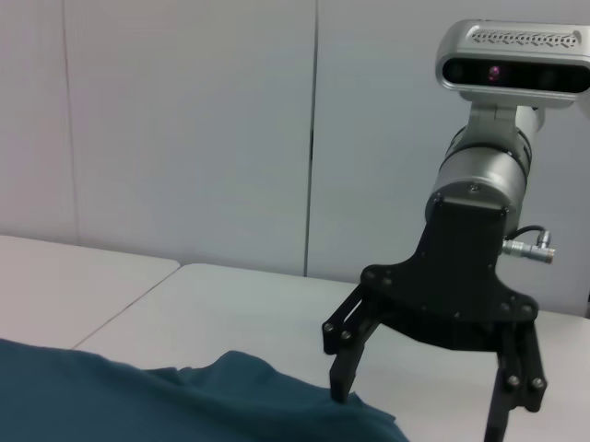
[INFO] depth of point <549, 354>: 65.4 centimetres
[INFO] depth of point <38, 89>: 90.1 centimetres
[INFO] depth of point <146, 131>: 87.6 centimetres
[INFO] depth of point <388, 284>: 33.4 centimetres
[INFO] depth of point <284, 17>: 78.3 centimetres
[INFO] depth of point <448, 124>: 76.9 centimetres
